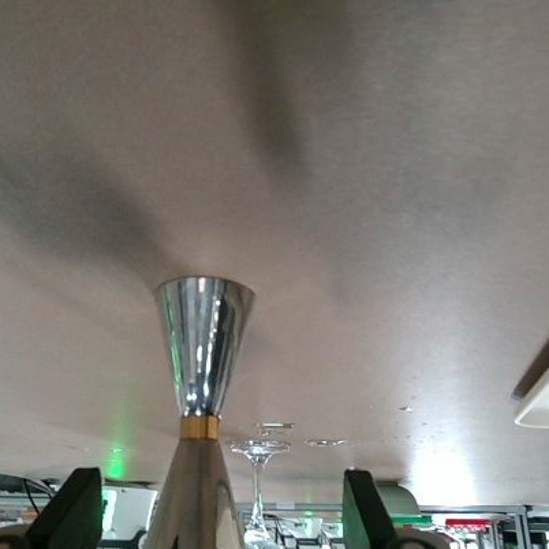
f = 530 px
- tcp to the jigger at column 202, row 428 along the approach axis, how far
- 2.6cm
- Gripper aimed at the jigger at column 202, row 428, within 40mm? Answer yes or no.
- yes
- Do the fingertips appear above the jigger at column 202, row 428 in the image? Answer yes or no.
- no
